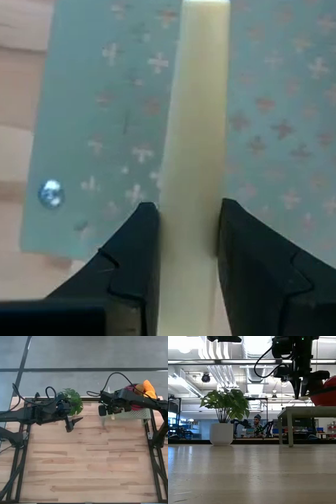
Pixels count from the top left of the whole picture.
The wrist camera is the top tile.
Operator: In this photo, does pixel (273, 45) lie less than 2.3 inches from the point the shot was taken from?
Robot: no
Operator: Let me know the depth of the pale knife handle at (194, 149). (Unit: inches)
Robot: 4.1 inches
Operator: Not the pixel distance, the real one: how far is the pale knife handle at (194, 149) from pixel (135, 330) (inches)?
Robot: 2.1 inches
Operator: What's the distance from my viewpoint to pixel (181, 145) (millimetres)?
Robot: 104 millimetres
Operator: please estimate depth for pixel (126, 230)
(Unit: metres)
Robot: 0.087 metres
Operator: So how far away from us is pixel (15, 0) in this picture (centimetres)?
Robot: 25.7 centimetres
